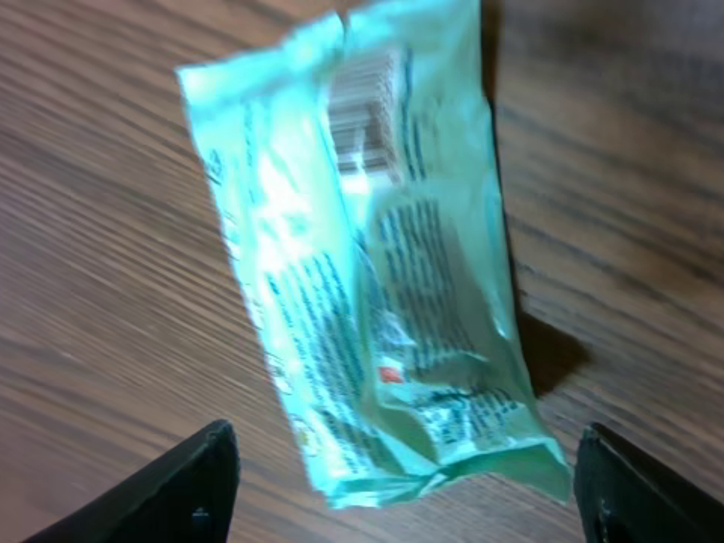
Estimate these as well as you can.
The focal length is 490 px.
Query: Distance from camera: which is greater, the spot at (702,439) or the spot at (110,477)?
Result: the spot at (110,477)
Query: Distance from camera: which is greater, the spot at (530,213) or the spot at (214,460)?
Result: the spot at (530,213)
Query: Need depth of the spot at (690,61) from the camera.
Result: about 3.6 inches
